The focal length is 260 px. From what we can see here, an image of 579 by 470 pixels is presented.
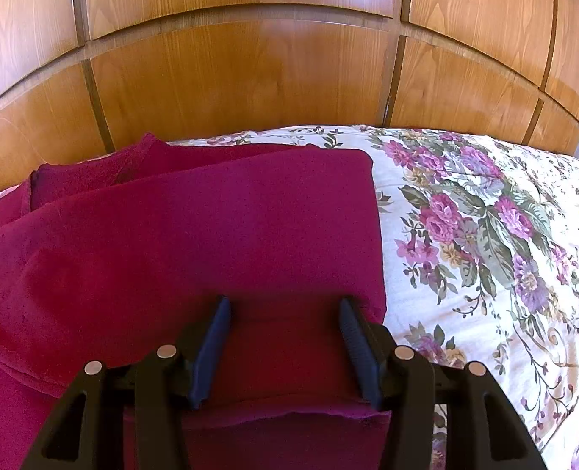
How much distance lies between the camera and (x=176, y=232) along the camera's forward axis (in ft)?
0.396

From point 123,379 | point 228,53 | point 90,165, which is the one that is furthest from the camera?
point 228,53

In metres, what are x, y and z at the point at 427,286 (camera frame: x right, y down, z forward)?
(0.080, 0.029, 0.133)

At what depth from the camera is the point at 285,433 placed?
8.0 centimetres

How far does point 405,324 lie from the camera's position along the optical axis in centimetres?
11.7

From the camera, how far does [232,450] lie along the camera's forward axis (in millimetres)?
74

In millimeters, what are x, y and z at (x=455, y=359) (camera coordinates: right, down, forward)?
(87, 64, 103)

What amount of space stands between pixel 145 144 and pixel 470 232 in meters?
0.269

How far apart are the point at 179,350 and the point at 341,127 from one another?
0.255 metres

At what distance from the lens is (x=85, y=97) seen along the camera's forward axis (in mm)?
223

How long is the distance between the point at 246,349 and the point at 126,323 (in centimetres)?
5.9

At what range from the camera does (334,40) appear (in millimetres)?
240

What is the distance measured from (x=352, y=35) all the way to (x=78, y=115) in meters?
0.370

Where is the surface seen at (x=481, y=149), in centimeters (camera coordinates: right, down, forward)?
(25.5, -11.5, 26.1)

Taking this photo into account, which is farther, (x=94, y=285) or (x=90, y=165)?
(x=90, y=165)

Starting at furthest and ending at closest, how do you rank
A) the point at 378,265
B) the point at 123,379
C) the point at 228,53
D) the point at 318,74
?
1. the point at 318,74
2. the point at 228,53
3. the point at 378,265
4. the point at 123,379

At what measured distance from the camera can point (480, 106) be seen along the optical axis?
30.9 centimetres

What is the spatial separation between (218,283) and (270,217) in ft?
0.135

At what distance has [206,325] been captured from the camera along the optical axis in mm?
87

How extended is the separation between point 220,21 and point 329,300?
0.972 feet

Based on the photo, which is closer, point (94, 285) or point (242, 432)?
point (242, 432)

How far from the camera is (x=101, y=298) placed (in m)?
0.104
